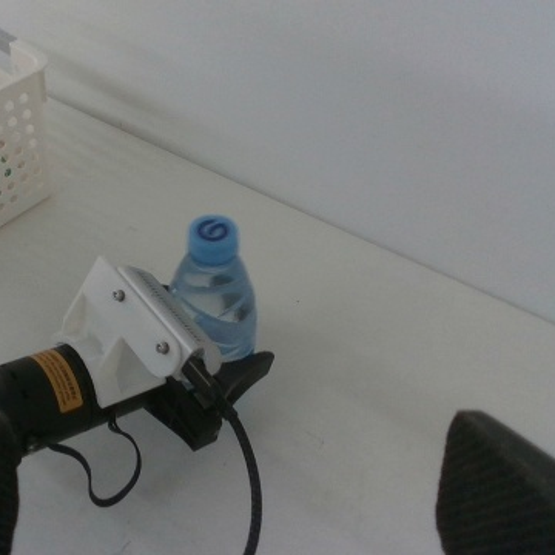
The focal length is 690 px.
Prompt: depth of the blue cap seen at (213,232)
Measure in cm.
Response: 42.1 cm

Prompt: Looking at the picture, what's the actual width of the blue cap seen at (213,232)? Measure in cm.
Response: 2.9 cm

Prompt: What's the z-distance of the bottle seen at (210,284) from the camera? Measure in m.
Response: 0.424 m

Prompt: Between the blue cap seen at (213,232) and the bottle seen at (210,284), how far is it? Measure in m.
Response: 0.032 m

